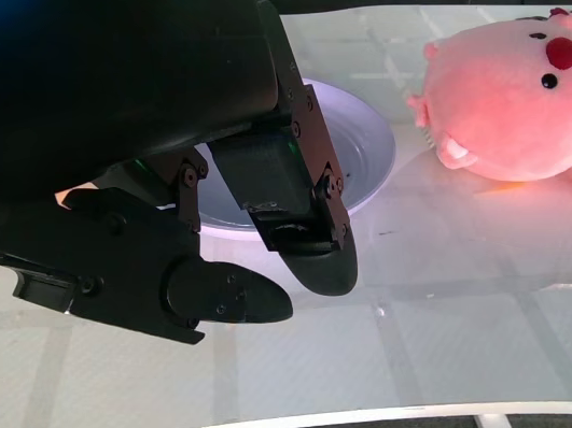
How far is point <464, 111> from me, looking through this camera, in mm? 283 millimetres.
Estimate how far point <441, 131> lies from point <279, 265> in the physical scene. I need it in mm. 147 millimetres.
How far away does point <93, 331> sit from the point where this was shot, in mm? 226 millimetres.
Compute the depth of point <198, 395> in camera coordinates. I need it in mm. 204 millimetres.
